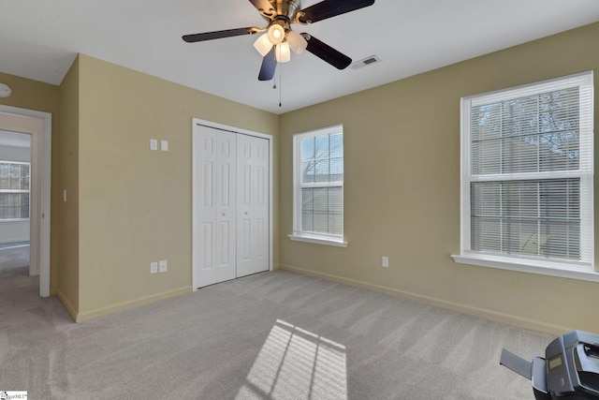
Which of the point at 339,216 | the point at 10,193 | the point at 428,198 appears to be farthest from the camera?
the point at 10,193

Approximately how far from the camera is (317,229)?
14.1 ft

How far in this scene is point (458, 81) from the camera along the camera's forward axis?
2.89 metres

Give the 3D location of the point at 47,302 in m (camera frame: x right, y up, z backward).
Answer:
(-2.90, -1.17, -3.19)

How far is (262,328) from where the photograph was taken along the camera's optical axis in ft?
8.36

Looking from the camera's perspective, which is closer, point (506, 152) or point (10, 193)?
point (506, 152)

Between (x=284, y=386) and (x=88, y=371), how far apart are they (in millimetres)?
1359

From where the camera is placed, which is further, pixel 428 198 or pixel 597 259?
pixel 428 198

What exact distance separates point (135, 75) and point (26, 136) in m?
5.59

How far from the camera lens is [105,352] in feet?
7.02

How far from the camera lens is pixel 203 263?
370 centimetres

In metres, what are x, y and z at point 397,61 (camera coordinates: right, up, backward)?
(1.01, 1.43, -2.86)

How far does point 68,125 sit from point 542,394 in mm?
4276

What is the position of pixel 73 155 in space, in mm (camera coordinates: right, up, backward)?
(-2343, 466, -2879)

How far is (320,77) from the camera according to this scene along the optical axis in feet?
10.6

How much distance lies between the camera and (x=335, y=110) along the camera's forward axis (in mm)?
3941

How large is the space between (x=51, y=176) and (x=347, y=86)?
3794 mm

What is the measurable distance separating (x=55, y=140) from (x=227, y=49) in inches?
99.6

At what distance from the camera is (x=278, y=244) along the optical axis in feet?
15.5

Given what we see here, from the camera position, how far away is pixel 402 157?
10.8 ft

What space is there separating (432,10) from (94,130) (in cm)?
322

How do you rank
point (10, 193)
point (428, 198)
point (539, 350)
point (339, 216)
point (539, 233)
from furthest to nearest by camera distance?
point (10, 193) > point (339, 216) > point (428, 198) > point (539, 233) > point (539, 350)

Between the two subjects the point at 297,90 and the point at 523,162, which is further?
the point at 297,90
